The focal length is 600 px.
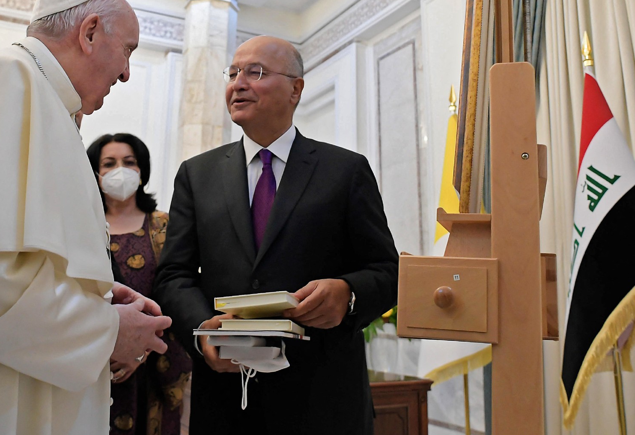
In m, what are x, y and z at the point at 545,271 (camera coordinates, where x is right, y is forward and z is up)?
(0.63, 1.69, -0.15)

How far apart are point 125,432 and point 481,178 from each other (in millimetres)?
1661

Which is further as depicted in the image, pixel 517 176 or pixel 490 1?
pixel 490 1

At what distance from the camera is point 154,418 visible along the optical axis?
93.4 inches

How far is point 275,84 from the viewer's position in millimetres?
2037

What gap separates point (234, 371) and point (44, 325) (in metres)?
0.61

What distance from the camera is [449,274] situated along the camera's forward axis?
4.08 ft

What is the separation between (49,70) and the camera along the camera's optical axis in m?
1.39

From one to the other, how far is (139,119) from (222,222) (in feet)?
19.3

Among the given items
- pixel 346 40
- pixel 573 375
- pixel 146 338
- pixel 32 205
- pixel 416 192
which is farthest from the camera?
pixel 346 40

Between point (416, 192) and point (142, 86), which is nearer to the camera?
point (416, 192)

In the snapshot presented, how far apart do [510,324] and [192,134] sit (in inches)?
214

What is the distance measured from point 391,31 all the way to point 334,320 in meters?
5.65

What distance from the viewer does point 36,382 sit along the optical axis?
1227mm

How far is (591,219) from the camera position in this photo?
3250mm

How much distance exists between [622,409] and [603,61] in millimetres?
2201

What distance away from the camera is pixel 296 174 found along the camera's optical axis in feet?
6.32

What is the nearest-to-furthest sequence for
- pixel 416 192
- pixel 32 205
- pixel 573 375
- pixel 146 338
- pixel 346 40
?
pixel 32 205
pixel 146 338
pixel 573 375
pixel 416 192
pixel 346 40

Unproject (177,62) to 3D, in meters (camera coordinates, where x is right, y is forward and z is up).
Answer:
(-1.76, 7.47, 1.94)

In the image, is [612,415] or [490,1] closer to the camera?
[490,1]

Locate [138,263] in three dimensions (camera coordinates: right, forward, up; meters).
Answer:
(-0.76, 2.52, -0.19)

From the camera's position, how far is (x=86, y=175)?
52.9 inches

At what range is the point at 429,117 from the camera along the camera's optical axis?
18.8 ft
